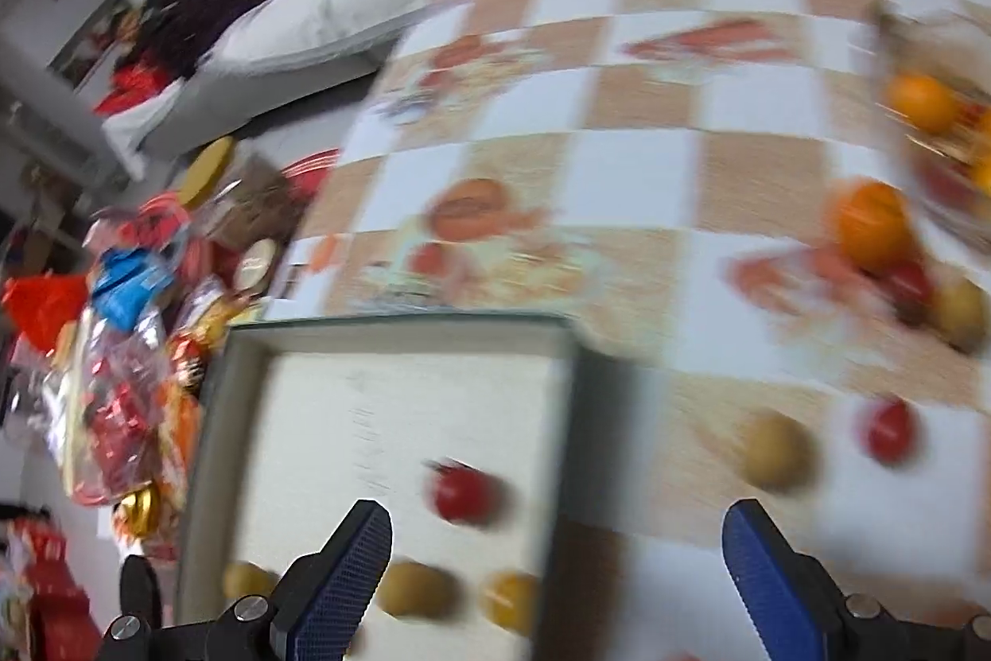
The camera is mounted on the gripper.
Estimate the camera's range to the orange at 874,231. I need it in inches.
approx. 5.7 in

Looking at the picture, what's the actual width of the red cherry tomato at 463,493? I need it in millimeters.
approx. 24 mm

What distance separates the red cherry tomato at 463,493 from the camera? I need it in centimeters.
approx. 17.1 cm

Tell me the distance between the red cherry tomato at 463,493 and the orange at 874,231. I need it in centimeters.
approx. 18.0 cm

